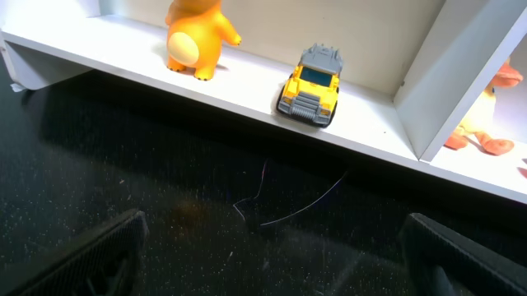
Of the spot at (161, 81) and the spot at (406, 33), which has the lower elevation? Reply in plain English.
It's the spot at (161, 81).

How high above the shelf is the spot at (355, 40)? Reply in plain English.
Its height is 0.065 metres.

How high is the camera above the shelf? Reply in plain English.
The camera is at 0.144 metres.

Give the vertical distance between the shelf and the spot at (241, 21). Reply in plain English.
It's 0.046 metres up.

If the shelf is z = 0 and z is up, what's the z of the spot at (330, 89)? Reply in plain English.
It's 0.047 metres up.

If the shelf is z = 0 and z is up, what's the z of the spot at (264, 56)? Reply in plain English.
It's 0.000 metres up.

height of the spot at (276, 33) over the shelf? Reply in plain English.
Its height is 0.042 metres.

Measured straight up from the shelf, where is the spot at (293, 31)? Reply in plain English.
Its height is 0.052 metres.

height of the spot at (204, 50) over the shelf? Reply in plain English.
It's 0.040 metres up.

